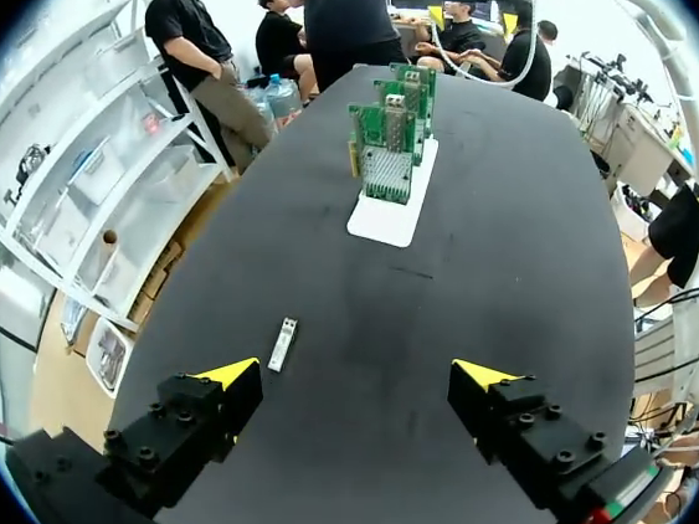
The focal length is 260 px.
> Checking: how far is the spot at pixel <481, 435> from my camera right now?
Its depth is about 65 millimetres.
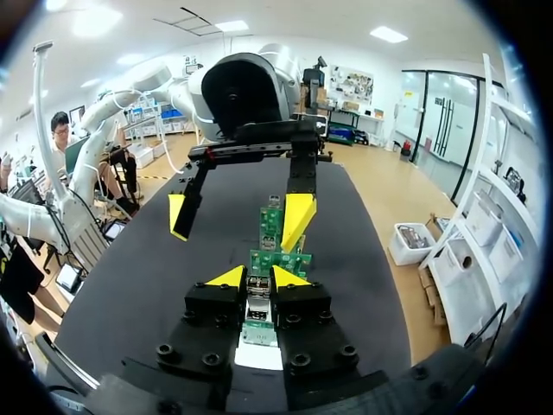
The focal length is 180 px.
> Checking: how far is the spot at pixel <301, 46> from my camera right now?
Its depth is about 2727 millimetres.
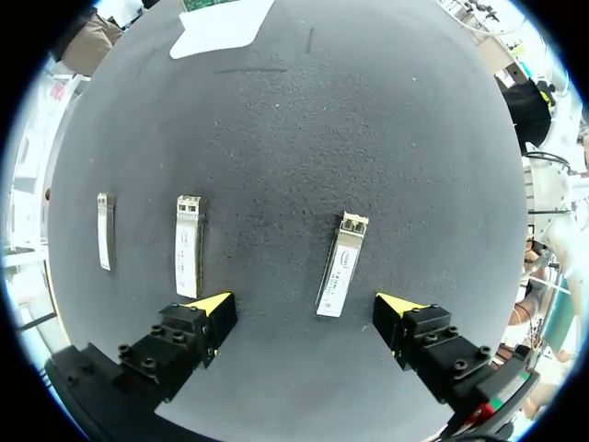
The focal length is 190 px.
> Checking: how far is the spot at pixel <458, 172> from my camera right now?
Its depth is about 114 millimetres.
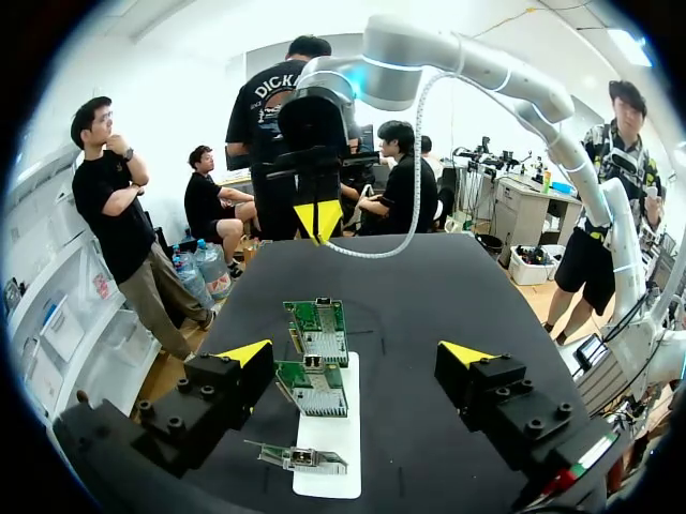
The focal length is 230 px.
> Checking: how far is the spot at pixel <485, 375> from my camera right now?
Its depth is about 61 millimetres.
